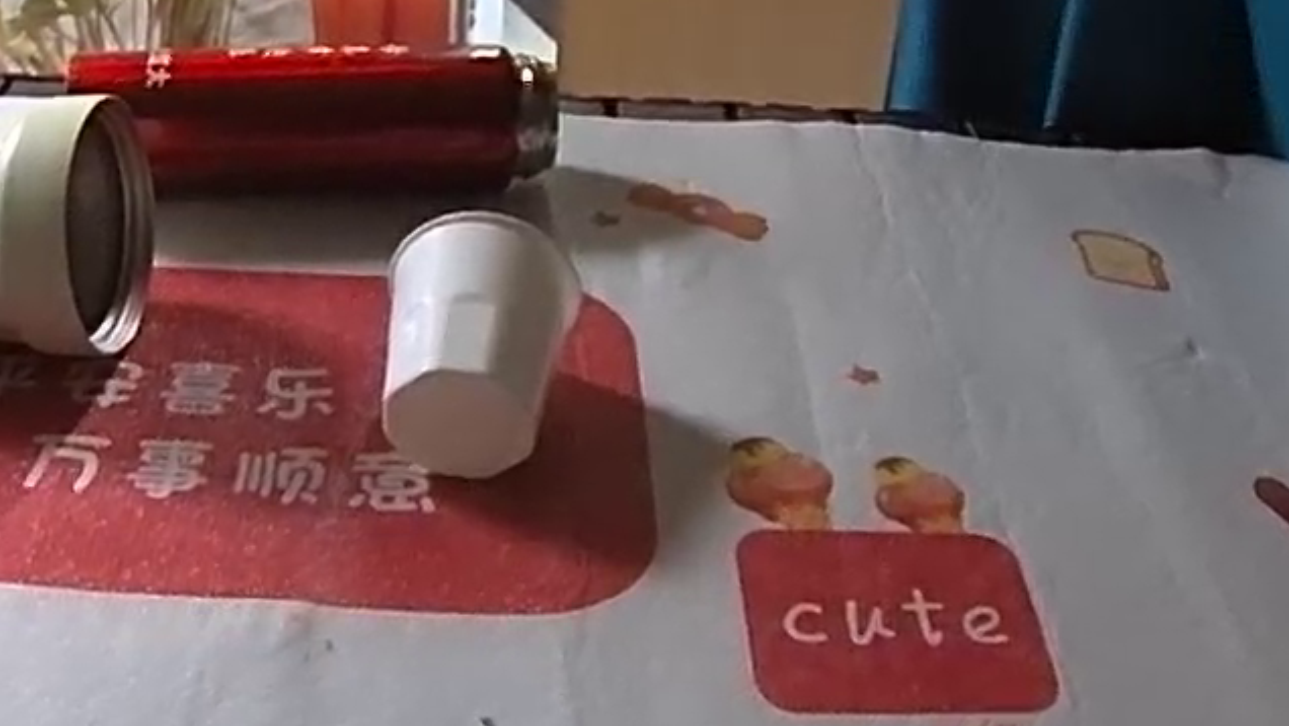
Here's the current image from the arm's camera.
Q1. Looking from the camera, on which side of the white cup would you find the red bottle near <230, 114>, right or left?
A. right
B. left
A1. B

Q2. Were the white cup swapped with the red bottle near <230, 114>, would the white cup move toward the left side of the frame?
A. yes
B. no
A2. A

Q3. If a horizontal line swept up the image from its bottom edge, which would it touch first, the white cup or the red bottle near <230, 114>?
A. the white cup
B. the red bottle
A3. A

